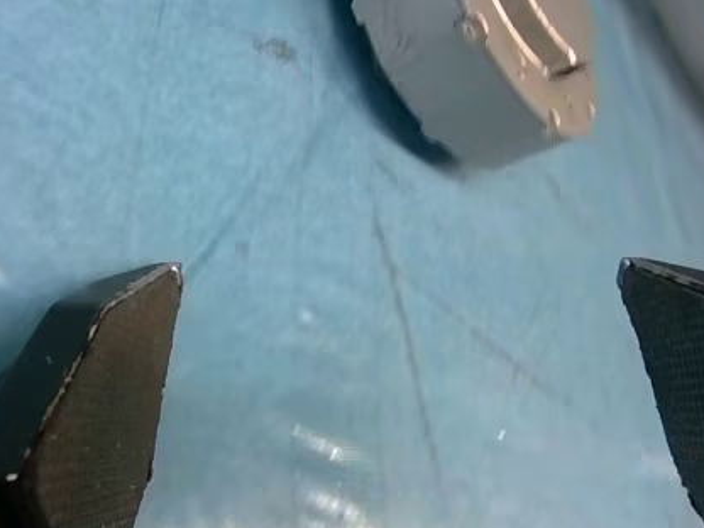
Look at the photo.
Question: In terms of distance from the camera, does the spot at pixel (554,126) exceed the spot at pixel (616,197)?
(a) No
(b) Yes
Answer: (a)

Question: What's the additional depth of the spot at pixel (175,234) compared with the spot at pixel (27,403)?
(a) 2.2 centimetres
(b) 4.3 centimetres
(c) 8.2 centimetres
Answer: (b)

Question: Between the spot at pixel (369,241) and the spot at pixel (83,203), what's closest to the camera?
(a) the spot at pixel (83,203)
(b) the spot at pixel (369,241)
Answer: (a)

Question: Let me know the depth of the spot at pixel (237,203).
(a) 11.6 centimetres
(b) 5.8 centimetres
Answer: (a)

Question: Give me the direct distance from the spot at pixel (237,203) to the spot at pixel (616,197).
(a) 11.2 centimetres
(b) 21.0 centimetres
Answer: (b)

